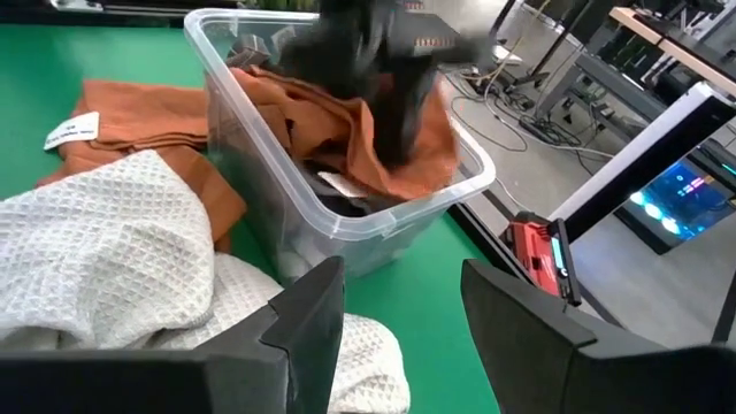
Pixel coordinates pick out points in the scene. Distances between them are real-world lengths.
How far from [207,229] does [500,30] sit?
3.517 metres

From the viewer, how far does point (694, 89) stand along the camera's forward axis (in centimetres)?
126.8

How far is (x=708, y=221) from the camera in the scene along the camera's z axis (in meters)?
2.040

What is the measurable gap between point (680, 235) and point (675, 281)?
0.269m

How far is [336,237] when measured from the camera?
0.736 feet

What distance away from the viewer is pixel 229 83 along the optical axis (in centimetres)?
25.4

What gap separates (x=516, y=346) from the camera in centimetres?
7.5

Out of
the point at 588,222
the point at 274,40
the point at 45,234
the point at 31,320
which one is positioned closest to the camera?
the point at 31,320

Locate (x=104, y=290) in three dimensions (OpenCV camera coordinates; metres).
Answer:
(-0.168, 0.052, 0.228)

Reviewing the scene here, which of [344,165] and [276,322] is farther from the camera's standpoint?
[344,165]

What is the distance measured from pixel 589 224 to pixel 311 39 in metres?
1.748

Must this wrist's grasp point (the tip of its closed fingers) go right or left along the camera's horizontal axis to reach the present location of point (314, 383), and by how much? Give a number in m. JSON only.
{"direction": "left", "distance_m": 0.023}

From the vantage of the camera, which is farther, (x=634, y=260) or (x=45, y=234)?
(x=634, y=260)

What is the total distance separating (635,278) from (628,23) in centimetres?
158.1

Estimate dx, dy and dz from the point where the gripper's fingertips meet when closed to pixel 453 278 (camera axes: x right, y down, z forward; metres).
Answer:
(0.080, 0.064, 0.316)

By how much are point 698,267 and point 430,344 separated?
272.7cm

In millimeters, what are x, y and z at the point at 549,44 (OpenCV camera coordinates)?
(1384, -1288, 2912)

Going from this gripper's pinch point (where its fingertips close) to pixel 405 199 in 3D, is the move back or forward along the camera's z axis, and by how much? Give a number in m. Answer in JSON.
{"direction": "forward", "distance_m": 0.151}

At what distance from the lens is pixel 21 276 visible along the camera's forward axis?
227 mm

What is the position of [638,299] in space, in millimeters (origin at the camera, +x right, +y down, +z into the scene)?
(1334, 469, 1849)

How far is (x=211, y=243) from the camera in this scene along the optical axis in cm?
26.5

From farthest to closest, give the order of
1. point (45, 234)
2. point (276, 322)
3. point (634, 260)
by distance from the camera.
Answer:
point (634, 260) > point (45, 234) > point (276, 322)

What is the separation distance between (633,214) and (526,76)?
135.2 centimetres

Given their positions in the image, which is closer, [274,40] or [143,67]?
[274,40]

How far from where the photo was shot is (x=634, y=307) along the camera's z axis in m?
1.800

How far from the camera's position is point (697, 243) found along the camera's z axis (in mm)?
2449

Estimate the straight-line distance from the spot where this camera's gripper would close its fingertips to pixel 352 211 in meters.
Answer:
0.164
